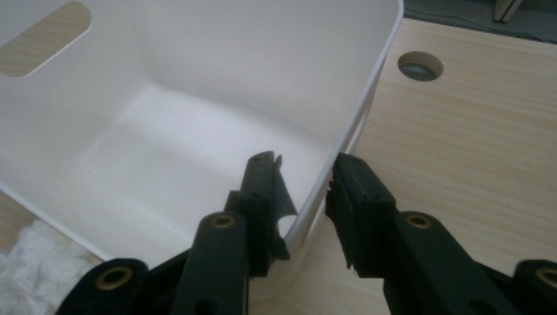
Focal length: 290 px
the surface at (x=63, y=151) observed depth: 261mm
d(the surface at (x=305, y=137), the bin @ (x=197, y=64)): 128mm
the surface at (x=347, y=181)/the bin @ (x=197, y=64) farther from lens: the bin @ (x=197, y=64)
depth reading for the cloth @ (x=25, y=261): 232mm
the surface at (x=515, y=117) depth value: 274mm
the surface at (x=258, y=45) depth: 240mm
